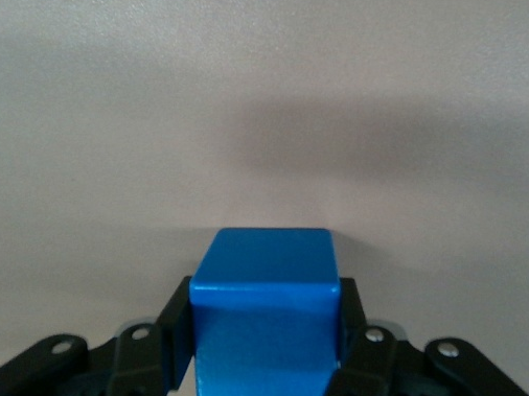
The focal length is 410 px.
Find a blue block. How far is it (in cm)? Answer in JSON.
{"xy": [265, 287], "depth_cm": 13.3}
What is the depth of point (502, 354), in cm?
18.8
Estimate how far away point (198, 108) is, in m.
0.17
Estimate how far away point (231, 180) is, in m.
0.17
